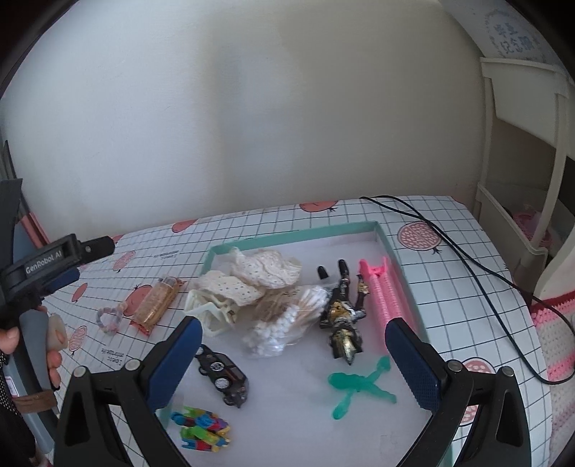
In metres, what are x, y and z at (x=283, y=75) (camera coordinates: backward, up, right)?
(-0.287, 0.304, -0.013)

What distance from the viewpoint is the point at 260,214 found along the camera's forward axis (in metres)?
0.39

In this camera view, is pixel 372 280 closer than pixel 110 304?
Yes

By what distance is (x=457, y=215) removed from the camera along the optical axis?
28.6cm

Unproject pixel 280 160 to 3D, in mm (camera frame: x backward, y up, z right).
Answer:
(-401, 179, -19)

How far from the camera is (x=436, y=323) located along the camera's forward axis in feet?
0.58

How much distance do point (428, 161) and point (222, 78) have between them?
1.373ft

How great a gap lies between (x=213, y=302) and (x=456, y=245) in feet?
0.99

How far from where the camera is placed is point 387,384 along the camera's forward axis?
0.15 meters

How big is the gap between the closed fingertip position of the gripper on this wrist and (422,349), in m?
0.08

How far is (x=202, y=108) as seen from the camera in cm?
33.8

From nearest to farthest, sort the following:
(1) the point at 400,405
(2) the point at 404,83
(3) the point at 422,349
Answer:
1. (3) the point at 422,349
2. (1) the point at 400,405
3. (2) the point at 404,83

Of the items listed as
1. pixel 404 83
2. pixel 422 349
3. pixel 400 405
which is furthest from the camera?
pixel 404 83

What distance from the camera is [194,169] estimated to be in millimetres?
430

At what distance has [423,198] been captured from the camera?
1.092 ft

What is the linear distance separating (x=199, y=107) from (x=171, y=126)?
81 mm

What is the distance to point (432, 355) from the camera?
0.06 meters

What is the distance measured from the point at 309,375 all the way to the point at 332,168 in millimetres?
355

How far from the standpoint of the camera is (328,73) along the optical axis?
27.5cm

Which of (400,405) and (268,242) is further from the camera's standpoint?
(268,242)

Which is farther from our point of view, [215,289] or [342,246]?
[342,246]

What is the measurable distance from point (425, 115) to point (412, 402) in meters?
0.43

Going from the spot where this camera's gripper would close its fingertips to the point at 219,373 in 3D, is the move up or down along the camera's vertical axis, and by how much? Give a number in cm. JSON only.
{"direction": "down", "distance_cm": 6.2}

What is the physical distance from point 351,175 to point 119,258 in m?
0.56

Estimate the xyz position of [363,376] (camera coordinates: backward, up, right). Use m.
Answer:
(-0.160, -0.105, 0.063)

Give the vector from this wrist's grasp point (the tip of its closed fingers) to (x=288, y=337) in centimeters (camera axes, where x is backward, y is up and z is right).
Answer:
(-3.9, -3.1, -0.3)

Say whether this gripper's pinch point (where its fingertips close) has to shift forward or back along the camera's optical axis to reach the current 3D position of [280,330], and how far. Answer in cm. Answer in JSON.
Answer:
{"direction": "forward", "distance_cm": 3.8}
